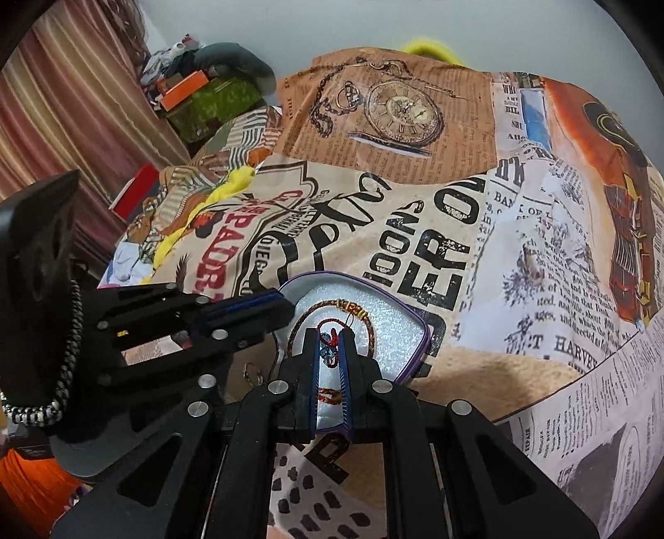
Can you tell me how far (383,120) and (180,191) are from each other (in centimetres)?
65.6

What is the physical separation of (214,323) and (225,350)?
19 millimetres

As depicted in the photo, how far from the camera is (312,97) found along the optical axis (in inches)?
13.72

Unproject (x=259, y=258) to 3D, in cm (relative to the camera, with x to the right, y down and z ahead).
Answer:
(-5.8, -1.4, 22.8)

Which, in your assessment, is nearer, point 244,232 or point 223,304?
point 223,304

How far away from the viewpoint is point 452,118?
0.32m

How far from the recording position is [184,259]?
254mm

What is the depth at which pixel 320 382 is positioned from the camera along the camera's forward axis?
0.14 metres

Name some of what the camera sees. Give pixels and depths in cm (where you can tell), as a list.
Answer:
- purple-rimmed jewelry box (415, 323): 13.1 cm
- red-and-gold cord bracelet (352, 309)

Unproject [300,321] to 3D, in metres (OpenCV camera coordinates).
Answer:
(-0.015, 0.031, 0.166)

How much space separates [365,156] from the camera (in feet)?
1.09

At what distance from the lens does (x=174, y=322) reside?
0.13 m

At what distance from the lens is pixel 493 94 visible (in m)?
0.33

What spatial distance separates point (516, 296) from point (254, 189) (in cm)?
38.4

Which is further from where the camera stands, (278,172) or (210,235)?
(278,172)

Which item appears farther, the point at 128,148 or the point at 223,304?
the point at 128,148

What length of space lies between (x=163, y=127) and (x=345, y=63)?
152.4 centimetres

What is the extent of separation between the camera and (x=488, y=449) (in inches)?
1.91
